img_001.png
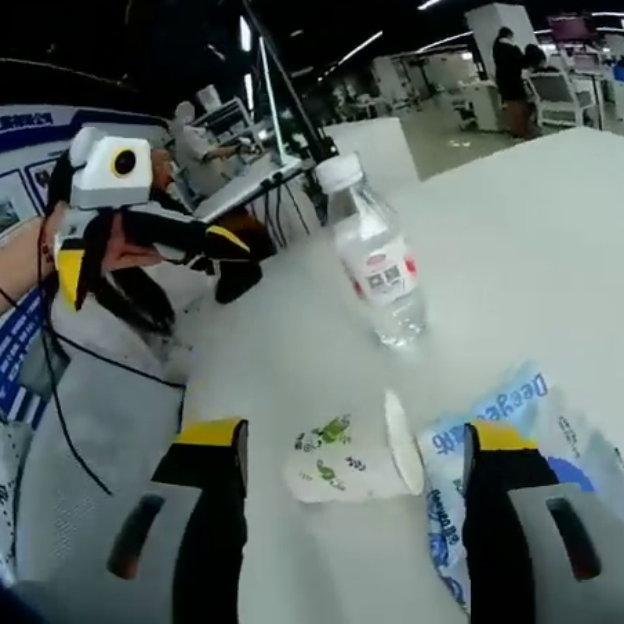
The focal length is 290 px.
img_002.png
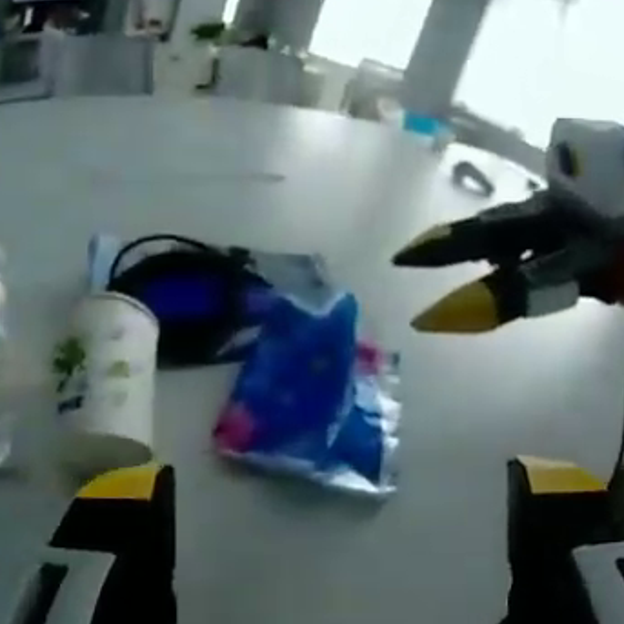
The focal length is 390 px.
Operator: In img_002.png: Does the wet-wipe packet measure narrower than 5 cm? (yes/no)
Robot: no
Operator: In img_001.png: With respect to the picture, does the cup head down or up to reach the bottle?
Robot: up
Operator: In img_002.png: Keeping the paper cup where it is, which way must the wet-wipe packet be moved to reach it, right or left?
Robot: left
